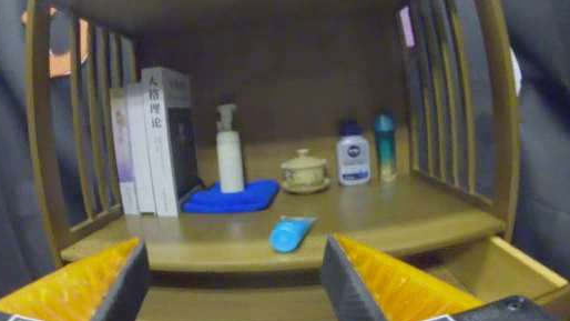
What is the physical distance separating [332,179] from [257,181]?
5.68 inches

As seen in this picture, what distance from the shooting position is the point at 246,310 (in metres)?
0.441

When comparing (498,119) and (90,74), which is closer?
(498,119)

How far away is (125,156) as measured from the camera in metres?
0.531

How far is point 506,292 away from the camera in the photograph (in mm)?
308

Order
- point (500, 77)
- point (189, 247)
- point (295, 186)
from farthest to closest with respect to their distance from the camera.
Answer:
point (295, 186) > point (189, 247) > point (500, 77)

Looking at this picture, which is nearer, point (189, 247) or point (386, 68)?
point (189, 247)

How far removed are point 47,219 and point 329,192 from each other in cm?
45.9

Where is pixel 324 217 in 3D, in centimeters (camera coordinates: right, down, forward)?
(5.7, 9.4, 50.6)

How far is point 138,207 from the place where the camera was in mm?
547

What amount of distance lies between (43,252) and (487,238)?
4.313ft

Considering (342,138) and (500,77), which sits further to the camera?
(342,138)

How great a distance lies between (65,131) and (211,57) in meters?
0.644

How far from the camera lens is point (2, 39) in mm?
878

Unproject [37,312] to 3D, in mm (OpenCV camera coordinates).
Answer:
(-69, 57, 77)

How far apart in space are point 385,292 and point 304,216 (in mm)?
412

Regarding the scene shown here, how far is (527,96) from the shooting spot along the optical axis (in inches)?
33.04

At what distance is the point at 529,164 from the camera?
0.829 metres

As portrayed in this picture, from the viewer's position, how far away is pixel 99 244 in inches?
15.95

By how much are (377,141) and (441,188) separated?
0.581 feet

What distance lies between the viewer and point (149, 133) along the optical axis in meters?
0.523

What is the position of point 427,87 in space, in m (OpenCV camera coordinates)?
(0.237, -0.128, 0.543)

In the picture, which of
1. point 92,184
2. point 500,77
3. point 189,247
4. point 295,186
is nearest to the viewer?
point 500,77
